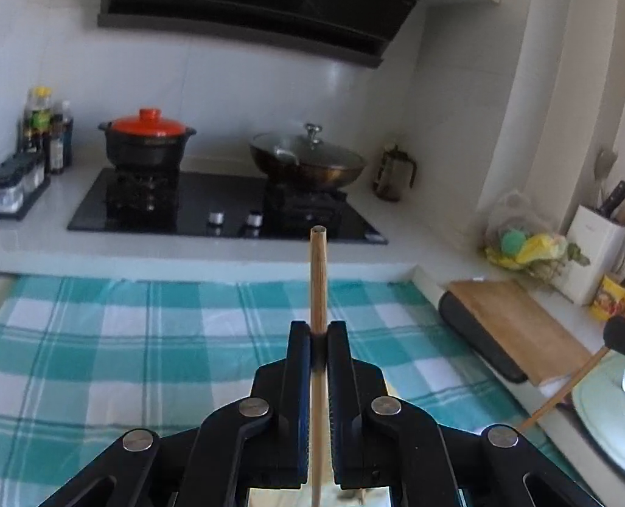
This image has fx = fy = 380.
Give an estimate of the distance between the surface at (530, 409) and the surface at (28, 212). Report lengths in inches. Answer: 43.0 inches
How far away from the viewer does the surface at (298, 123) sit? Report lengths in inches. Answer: 47.7 inches
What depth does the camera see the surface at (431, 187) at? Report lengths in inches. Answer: 45.6 inches
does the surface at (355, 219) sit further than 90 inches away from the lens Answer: no
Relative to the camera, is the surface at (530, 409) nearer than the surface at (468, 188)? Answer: yes
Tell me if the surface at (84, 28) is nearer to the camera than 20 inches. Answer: no
